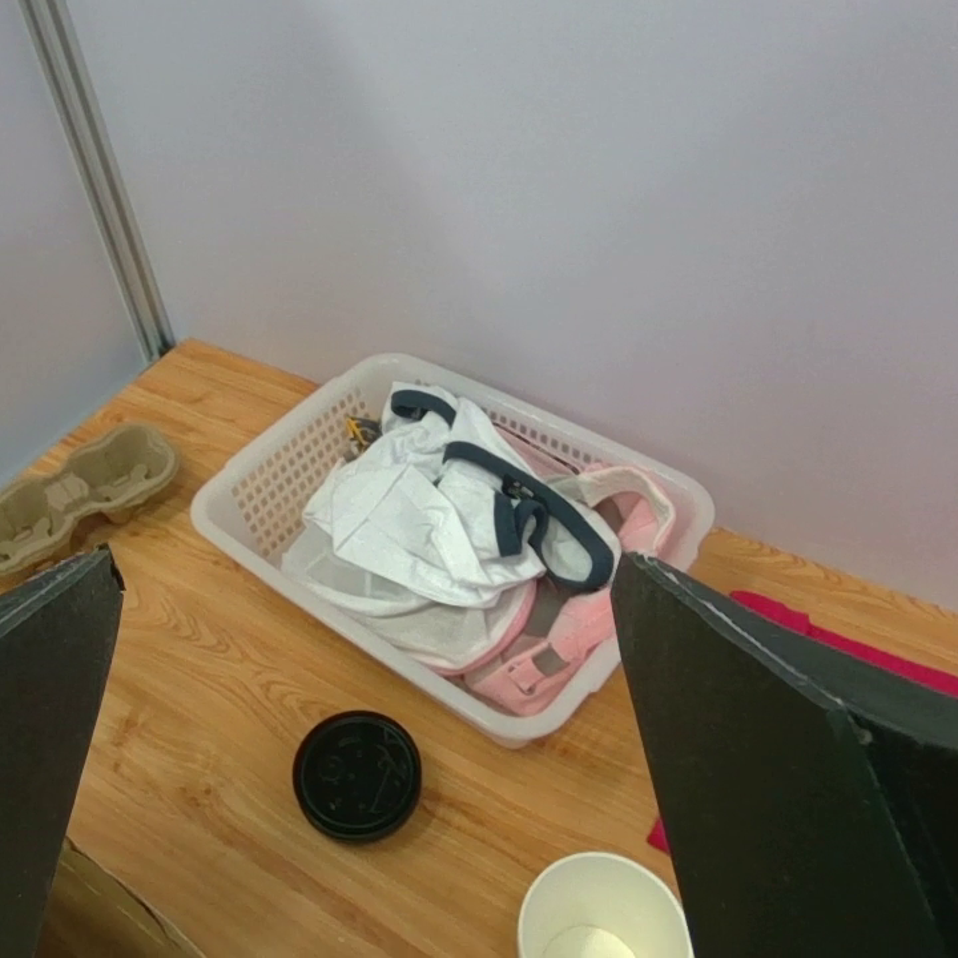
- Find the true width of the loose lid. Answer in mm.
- Approximately 92 mm.
